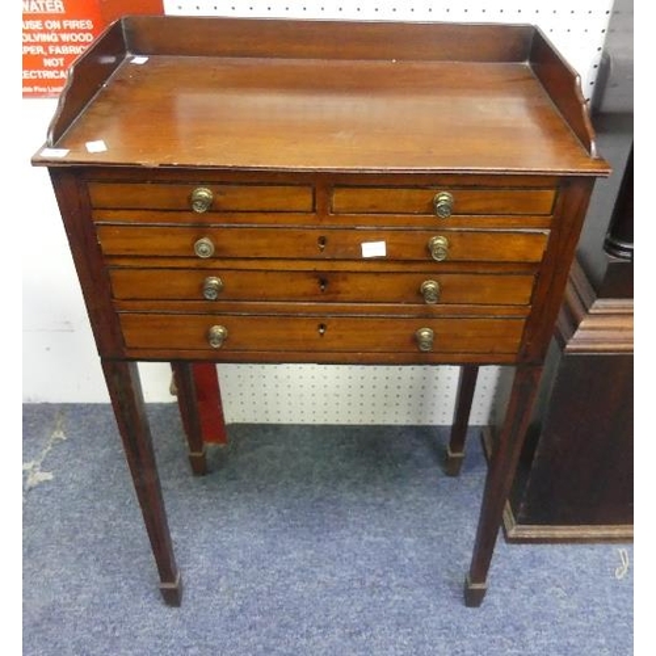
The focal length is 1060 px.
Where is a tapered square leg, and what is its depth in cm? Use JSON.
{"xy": [142, 469], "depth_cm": 137.7}
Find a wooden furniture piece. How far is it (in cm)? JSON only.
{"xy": [320, 210], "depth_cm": 115.3}
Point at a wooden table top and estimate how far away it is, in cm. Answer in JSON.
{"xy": [327, 118], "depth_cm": 121.5}
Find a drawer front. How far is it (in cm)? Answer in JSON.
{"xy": [322, 242], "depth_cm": 117.7}
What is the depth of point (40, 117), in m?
1.527
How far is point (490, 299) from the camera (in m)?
1.217
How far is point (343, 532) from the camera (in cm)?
165.4
